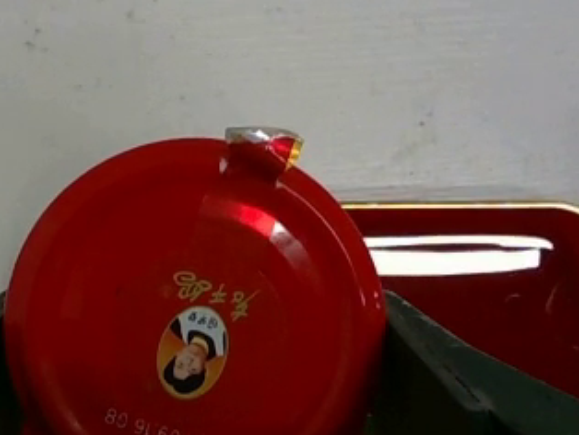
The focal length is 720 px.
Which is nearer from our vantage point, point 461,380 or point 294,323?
point 461,380

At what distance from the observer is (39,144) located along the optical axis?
0.949 ft

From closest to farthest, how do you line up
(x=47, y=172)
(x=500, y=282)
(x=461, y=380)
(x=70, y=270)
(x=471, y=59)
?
(x=461, y=380)
(x=70, y=270)
(x=47, y=172)
(x=500, y=282)
(x=471, y=59)

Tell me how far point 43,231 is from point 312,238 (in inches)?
1.83

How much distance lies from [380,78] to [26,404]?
0.239 metres

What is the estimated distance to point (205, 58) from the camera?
12.16 inches

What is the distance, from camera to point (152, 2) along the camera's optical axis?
12.18 inches

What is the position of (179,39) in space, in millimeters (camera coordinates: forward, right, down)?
(308, -48, -77)

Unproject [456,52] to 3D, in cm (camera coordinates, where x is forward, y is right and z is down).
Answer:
(32.9, 7.4, -7.3)

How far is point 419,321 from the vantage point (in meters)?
0.125

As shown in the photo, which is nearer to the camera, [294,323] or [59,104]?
[294,323]

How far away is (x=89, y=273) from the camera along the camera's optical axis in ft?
0.388

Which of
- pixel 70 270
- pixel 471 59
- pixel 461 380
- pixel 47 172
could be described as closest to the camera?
pixel 461 380

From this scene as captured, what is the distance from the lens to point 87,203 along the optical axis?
0.120 metres

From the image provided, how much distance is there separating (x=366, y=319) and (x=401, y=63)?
0.219 metres

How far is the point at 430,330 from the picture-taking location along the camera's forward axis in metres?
0.120

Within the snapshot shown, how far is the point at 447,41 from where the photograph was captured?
0.330 m

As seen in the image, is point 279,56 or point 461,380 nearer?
point 461,380

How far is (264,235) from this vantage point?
0.403 feet

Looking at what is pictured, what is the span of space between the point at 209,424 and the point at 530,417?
54mm

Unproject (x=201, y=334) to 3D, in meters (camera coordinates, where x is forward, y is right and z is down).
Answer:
(0.120, -0.015, 0.020)

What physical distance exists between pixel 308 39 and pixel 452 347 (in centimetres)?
22.9

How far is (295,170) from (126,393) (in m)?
0.048
